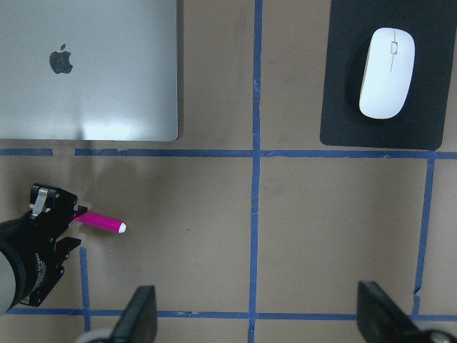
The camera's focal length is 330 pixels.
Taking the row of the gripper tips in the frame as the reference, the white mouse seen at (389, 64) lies above it.
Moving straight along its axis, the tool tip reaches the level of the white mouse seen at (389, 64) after 27 centimeters.
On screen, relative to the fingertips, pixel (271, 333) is lower.
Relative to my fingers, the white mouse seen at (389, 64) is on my right.
